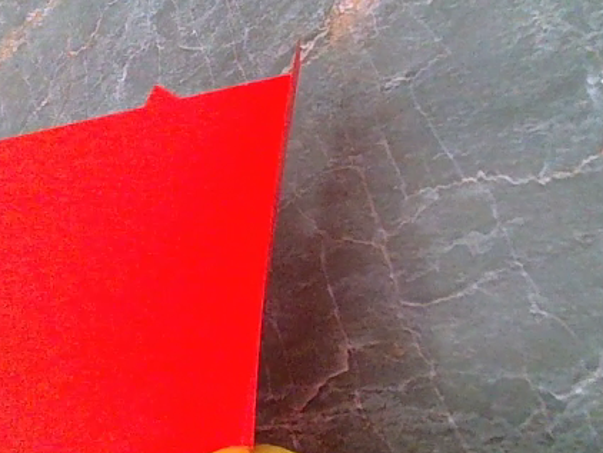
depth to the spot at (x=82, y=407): 115 mm
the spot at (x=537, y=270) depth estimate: 95 mm
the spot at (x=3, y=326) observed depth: 115 mm
